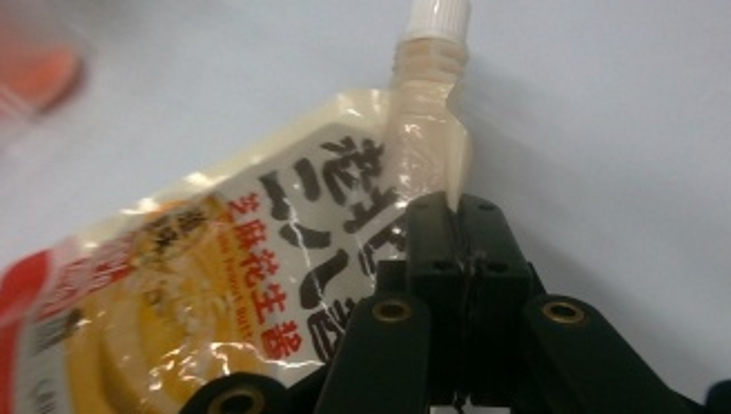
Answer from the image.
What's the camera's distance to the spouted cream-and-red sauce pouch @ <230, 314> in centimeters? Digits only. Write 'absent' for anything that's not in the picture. 11.9
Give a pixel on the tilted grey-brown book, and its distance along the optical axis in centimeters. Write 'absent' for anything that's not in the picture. absent
